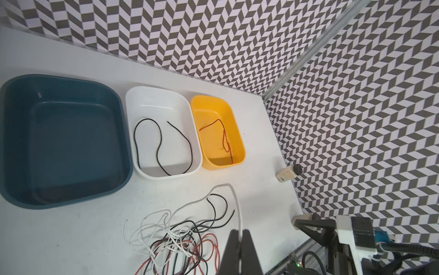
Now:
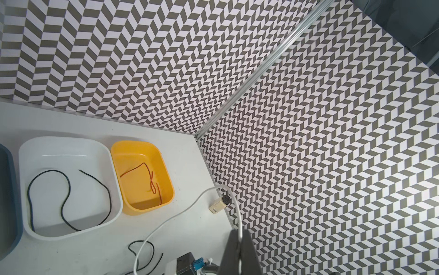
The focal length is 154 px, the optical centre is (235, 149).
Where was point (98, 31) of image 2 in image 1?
out of view
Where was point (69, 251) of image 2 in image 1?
[165, 190]
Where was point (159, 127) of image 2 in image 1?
[228, 86]
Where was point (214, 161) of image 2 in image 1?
[281, 127]
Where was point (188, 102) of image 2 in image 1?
[263, 52]
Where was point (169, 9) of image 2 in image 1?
out of view
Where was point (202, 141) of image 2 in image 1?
[269, 103]
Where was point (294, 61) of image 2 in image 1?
out of view
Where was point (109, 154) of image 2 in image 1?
[189, 108]
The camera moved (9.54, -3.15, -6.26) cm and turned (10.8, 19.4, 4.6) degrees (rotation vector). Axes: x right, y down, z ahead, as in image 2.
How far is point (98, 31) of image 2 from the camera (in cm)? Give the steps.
Match in image 1: out of view, so can't triangulate
Depth by eye ≈ 42.4 cm
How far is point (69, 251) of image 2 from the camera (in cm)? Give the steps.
Match in image 1: (165, 190)
Lens distortion: small, but non-square pixels can throw off triangulation
Depth by eye ≈ 36.6 cm
